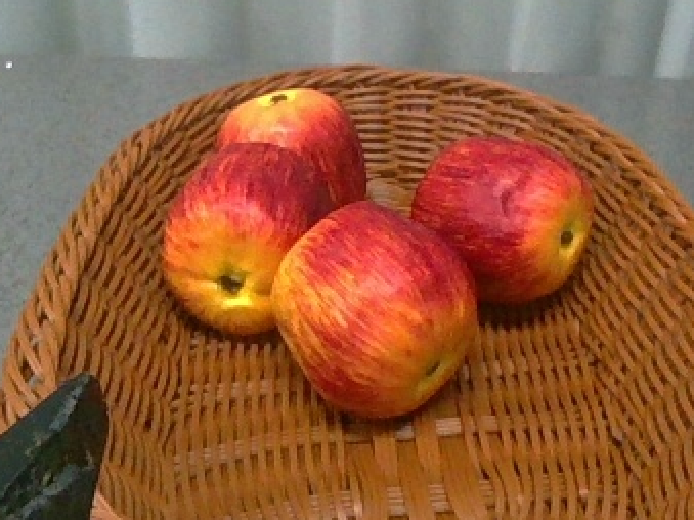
State the distance between the gripper fingertips and the apple at column 373, row 299.
A. 158 mm B. 231 mm
Answer: A
